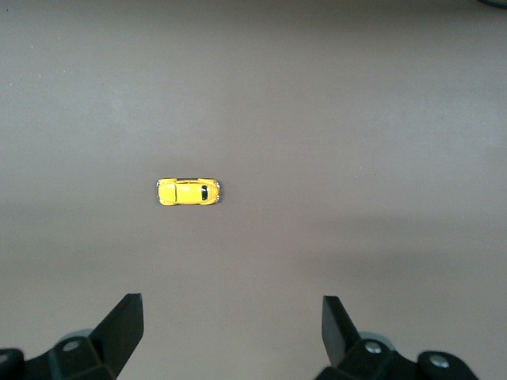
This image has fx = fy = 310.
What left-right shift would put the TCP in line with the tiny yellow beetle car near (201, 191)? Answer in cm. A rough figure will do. left: 8 cm
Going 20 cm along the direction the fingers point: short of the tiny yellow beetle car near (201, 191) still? yes
